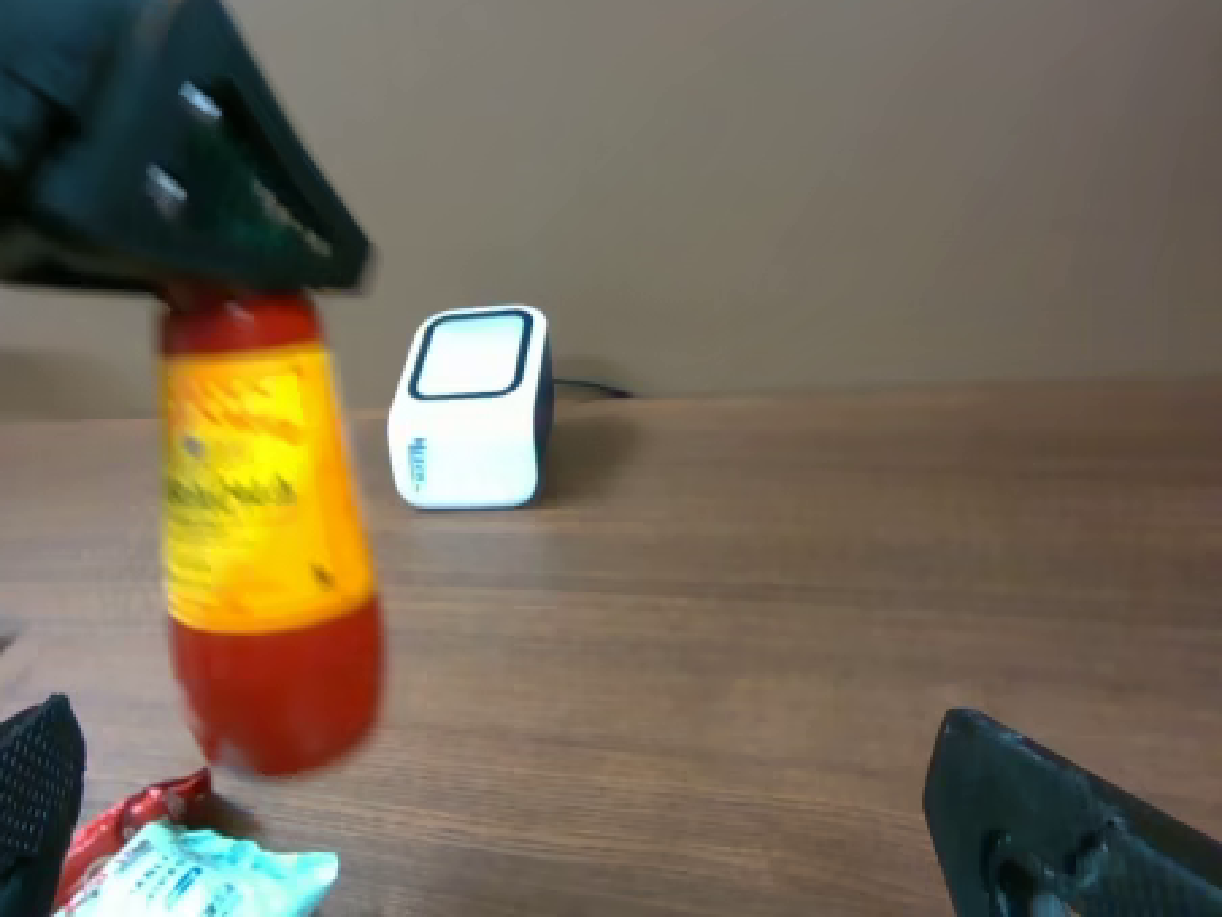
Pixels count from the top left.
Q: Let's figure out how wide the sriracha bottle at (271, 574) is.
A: 4.7 centimeters wide.
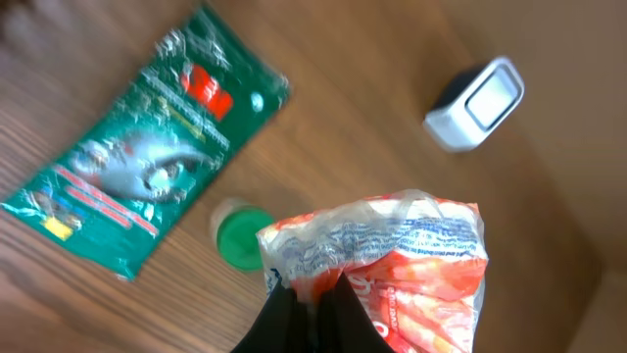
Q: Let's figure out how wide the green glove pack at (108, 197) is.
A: 12.8 centimeters wide.
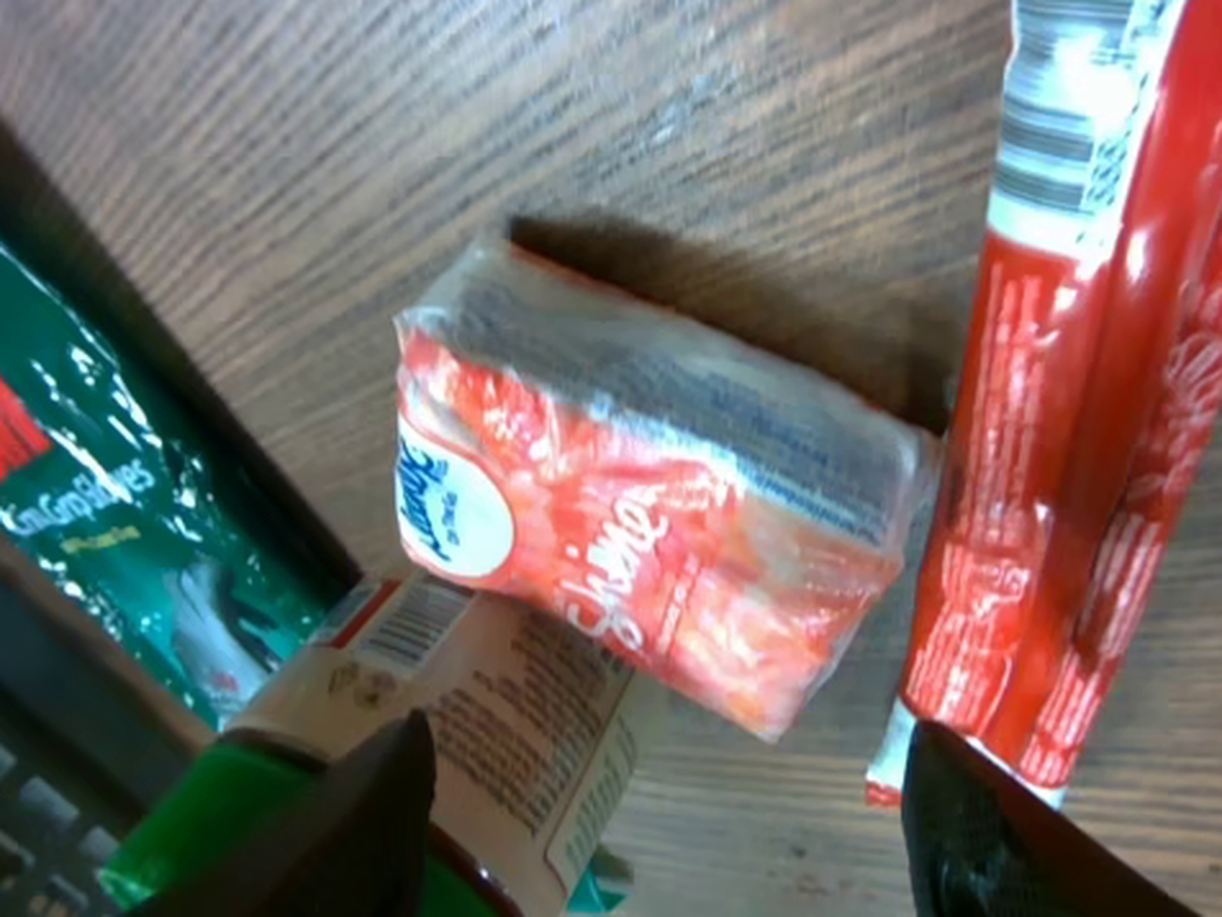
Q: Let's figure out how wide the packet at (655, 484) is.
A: 6.9 centimeters wide.
